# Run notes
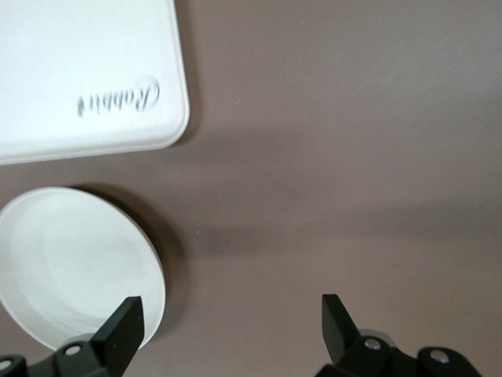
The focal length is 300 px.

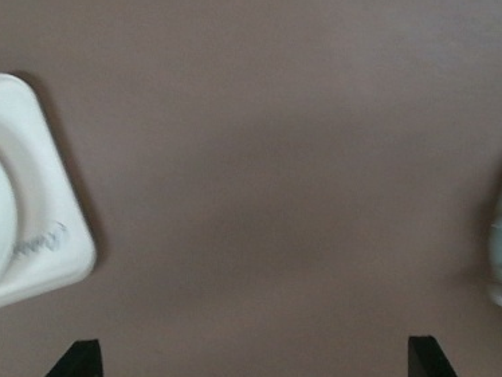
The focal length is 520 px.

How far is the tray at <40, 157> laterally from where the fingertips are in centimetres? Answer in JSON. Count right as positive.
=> {"right_cm": -23.7}
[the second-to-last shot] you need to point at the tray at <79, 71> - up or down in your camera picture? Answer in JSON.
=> {"estimate": "up"}
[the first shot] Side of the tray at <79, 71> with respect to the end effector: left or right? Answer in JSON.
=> {"estimate": "left"}
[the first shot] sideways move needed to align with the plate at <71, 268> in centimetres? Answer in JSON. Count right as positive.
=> {"right_cm": -19.4}
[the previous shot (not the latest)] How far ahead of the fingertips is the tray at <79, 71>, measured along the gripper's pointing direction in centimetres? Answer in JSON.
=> {"estimate_cm": 14.0}
